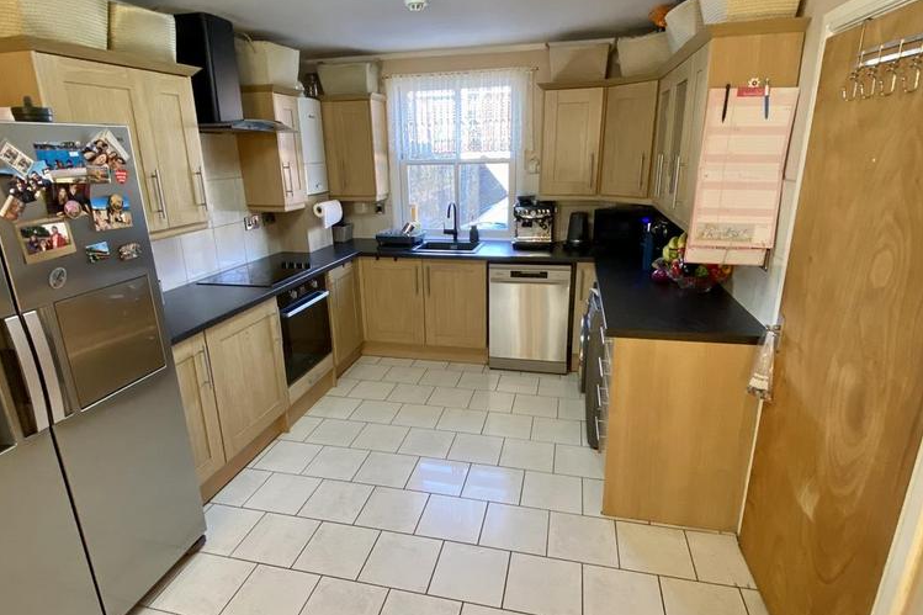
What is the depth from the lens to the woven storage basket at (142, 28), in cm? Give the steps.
Edges: (108, 32), (176, 32)
True size across the view ≈ 29.2 cm
Size in the image = 176 - 108 = 68 px
Focal length ≈ 500 px
Depth = focal length * true size / size in the image = 500 * 29.2 / 68 = 214.7 cm
